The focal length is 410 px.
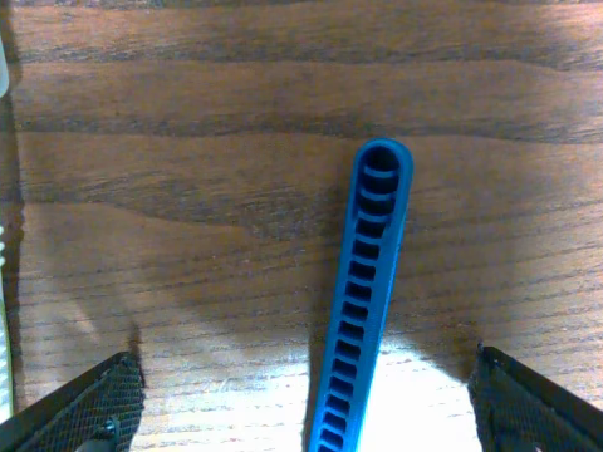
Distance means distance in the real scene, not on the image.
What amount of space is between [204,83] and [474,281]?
0.238ft

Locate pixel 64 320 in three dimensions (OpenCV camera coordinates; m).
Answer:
(-0.055, 0.022, 0.093)

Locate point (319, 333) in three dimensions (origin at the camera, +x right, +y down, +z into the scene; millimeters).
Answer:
(4, 25, 95)

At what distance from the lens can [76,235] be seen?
88 millimetres

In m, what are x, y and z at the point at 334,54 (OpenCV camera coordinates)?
(0.007, -0.034, 0.081)

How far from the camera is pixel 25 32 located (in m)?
0.08

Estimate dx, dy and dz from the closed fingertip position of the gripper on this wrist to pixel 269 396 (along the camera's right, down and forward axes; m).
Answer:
(-0.006, 0.007, 0.003)

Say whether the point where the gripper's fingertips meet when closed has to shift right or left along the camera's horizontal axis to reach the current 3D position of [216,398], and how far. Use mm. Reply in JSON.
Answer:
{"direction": "left", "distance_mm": 19}

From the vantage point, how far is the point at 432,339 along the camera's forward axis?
96 millimetres

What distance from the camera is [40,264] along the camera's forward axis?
0.294ft

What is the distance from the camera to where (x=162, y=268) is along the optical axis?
0.296 feet

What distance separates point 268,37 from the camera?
0.262 feet

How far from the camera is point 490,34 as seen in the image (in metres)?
0.08

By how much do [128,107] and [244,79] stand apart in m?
0.02

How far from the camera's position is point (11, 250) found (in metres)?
0.09

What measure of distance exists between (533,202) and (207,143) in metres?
0.07

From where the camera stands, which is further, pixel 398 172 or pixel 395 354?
pixel 395 354

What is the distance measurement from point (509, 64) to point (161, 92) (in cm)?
7.0

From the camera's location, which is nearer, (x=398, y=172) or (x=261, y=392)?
(x=398, y=172)

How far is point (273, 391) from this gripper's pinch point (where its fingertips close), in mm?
8

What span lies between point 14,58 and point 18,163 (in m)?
0.02

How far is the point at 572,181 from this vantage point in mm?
88

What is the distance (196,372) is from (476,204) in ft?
0.24
